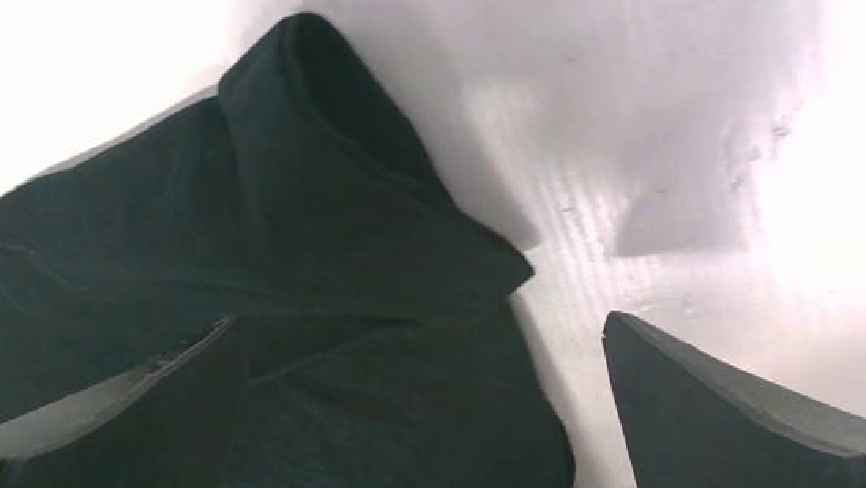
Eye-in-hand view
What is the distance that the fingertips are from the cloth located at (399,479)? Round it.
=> Around 12 centimeters, I'd say.
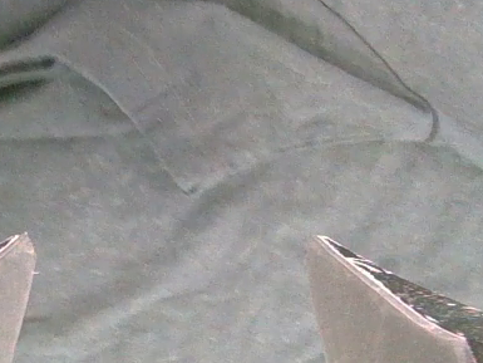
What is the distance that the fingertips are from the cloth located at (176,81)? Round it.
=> Around 9 centimeters, I'd say.
